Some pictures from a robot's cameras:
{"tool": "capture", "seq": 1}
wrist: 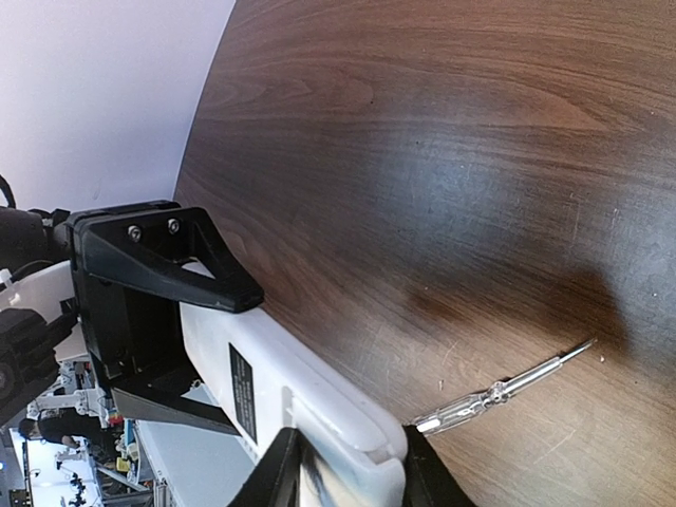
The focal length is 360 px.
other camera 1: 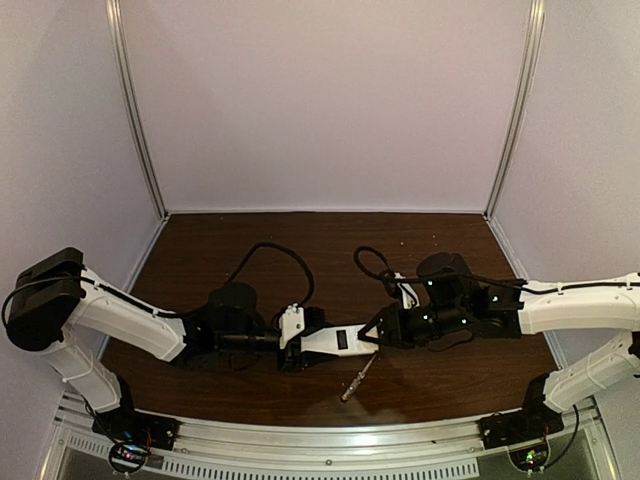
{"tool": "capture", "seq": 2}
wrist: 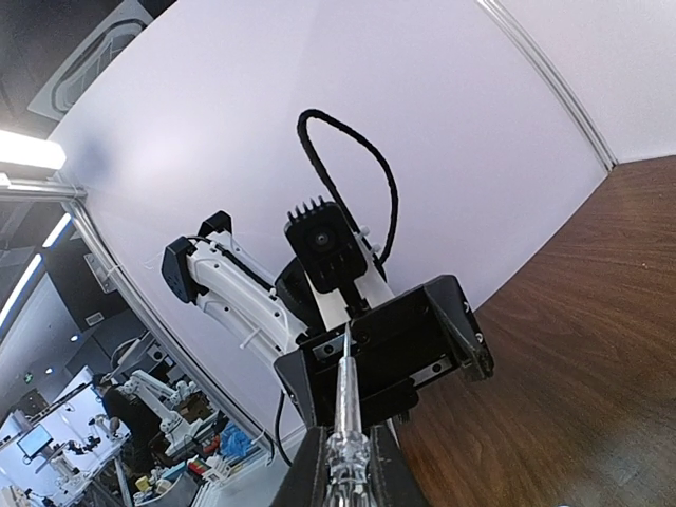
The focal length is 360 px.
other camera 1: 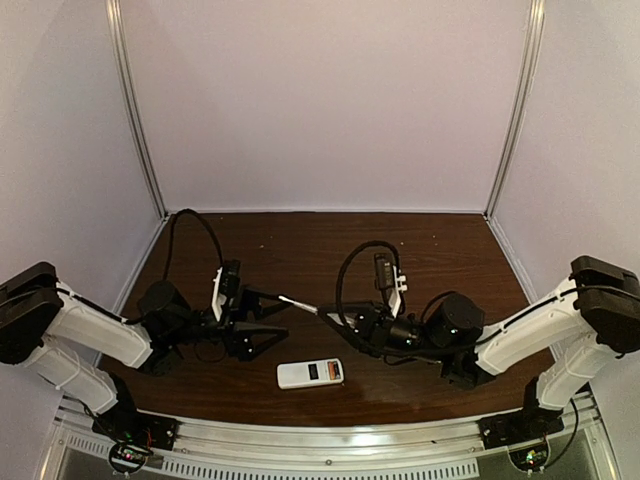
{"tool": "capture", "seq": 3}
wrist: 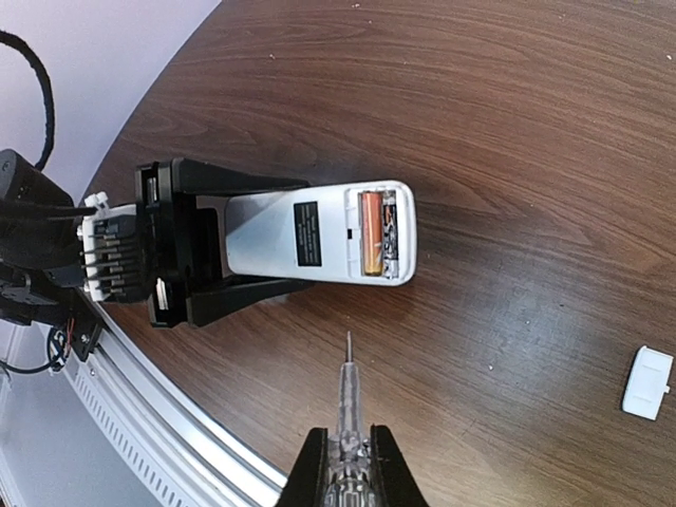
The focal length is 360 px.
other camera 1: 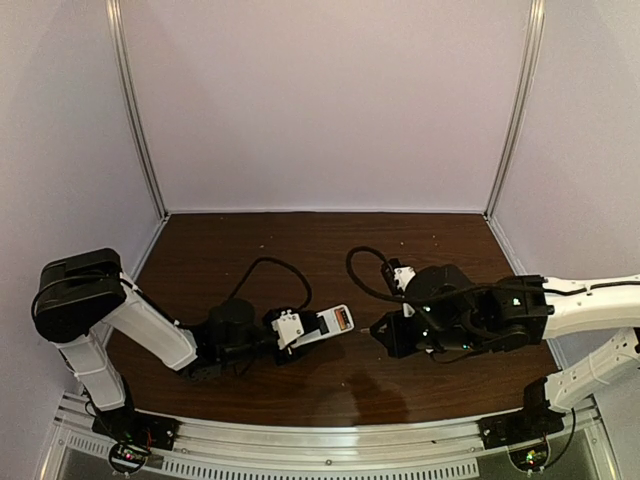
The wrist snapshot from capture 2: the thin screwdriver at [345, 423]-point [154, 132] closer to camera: thin screwdriver at [345, 423]
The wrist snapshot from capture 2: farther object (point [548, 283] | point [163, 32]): point [163, 32]
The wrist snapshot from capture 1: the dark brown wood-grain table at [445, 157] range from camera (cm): 22.2
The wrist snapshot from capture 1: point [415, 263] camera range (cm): 23.3
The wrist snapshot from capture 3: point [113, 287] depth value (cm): 11.7
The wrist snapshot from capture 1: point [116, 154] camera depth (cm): 54.5
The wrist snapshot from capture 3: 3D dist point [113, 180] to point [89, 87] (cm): 19.2
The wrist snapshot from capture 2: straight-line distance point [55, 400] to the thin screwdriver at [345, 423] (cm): 421.0
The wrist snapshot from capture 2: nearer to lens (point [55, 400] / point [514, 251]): point [514, 251]
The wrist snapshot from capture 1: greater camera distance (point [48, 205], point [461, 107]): point [48, 205]
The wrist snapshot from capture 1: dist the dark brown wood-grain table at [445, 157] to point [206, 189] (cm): 37.7
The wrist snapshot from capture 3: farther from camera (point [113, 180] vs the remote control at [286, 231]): point [113, 180]
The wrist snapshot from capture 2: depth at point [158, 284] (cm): 67.2
